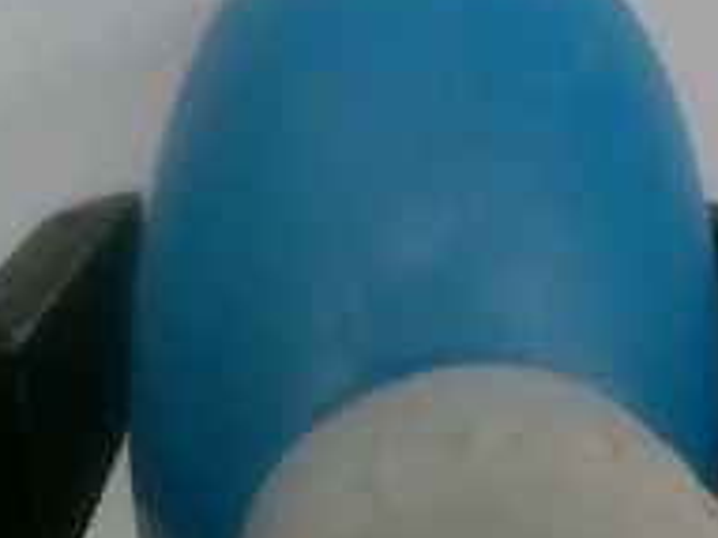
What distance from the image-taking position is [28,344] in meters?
0.072

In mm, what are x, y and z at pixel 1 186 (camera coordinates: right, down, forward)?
(-97, -22, 216)

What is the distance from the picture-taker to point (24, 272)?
8.2 centimetres

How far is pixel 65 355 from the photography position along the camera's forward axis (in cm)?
8.0

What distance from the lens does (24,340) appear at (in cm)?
7.1

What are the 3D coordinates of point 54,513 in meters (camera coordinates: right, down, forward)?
(-0.029, 0.023, 0.078)

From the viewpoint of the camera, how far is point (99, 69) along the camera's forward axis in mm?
210

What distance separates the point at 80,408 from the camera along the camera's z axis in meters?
0.084

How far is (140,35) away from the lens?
209mm

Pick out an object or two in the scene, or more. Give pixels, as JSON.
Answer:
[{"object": "blue bottle", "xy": [434, 205]}]

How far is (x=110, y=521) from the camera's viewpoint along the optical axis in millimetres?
245
